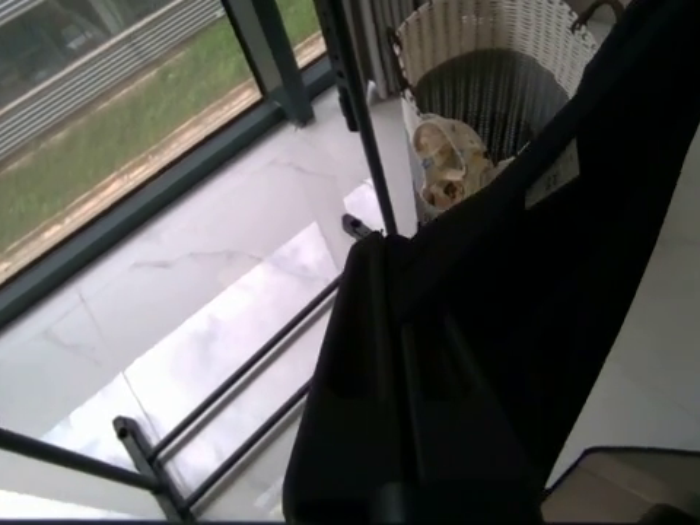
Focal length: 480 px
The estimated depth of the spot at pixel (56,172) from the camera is 121.6 cm.
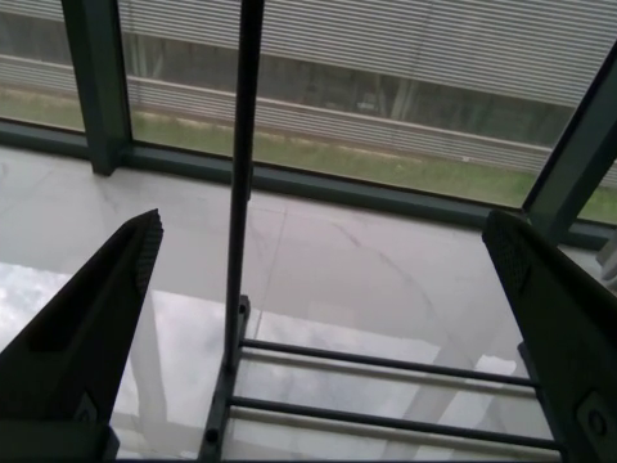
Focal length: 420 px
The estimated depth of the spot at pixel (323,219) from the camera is 132.8 cm.
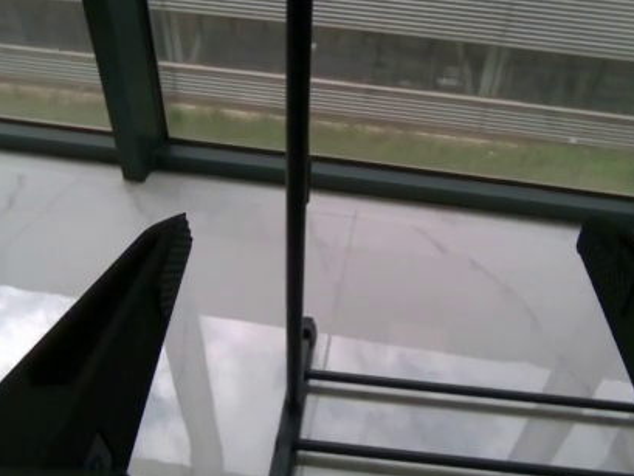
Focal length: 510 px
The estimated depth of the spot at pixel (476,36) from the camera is 119.6 cm.
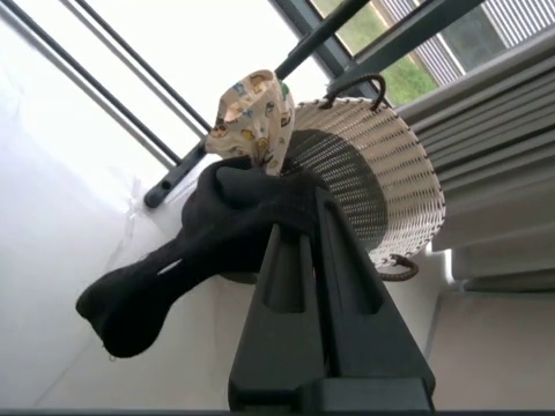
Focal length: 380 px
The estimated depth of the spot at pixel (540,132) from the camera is 100.5 cm.
